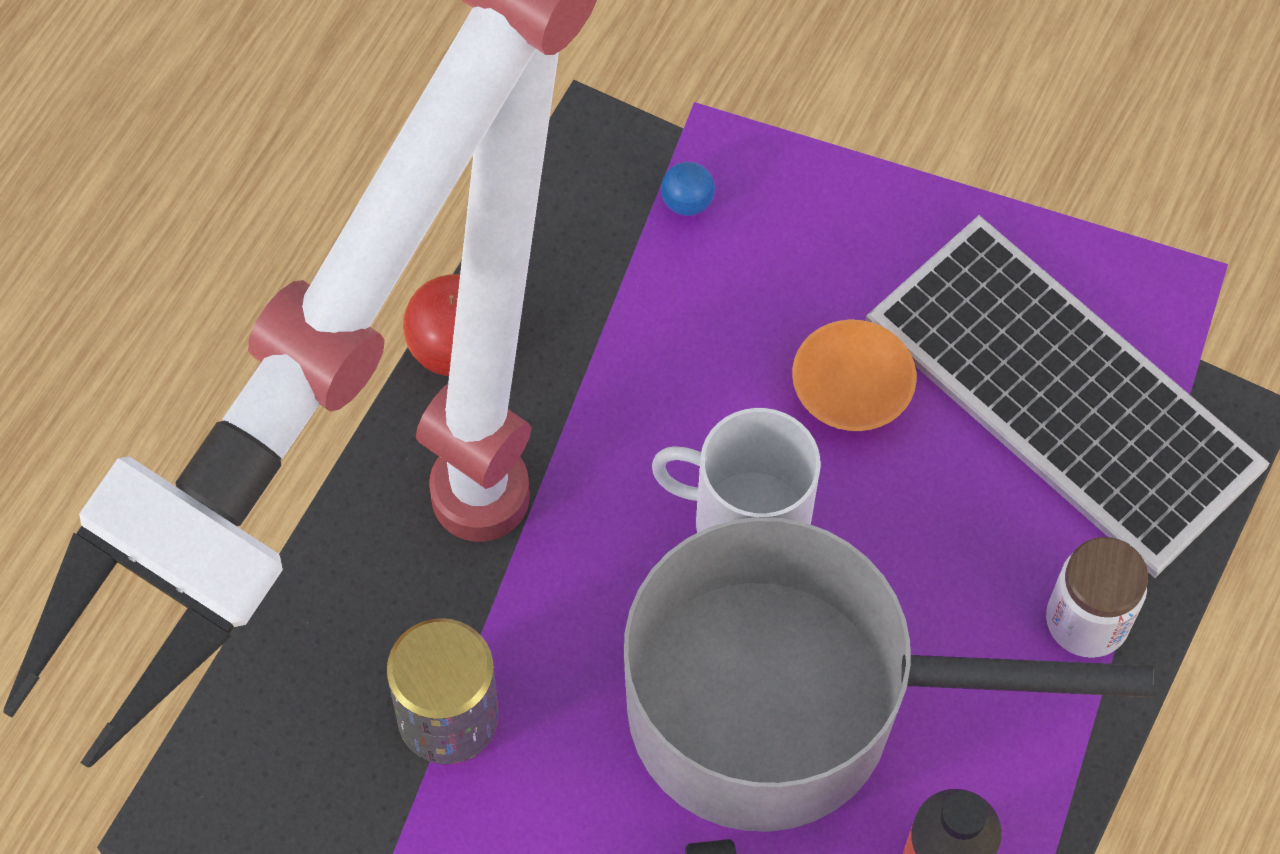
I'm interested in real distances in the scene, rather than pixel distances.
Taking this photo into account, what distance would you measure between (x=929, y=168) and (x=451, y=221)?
1.882 ft

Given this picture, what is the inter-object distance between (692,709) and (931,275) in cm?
40.2

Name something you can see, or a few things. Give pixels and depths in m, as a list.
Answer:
- jar [1097, 597]: 1.924 m
- can [443, 690]: 1.873 m

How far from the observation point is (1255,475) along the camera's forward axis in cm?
205.6

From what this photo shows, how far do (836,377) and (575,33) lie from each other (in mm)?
587

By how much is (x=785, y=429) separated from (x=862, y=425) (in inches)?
4.32

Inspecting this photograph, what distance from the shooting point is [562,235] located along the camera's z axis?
2.15 metres

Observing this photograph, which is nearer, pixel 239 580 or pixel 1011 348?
pixel 239 580

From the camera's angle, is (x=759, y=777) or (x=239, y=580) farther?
(x=759, y=777)

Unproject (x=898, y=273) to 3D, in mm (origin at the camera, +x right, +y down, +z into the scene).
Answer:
(205, -121, 2141)

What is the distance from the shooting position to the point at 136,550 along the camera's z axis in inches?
63.22

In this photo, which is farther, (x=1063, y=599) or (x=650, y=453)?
(x=650, y=453)

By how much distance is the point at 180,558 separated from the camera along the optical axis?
1.61 meters

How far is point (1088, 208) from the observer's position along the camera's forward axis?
10.536 feet

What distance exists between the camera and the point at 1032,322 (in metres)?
2.10

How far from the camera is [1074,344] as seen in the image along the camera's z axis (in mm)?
2097

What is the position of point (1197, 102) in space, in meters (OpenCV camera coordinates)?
(0.675, -0.393, 3.275)

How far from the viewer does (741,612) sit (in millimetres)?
2014
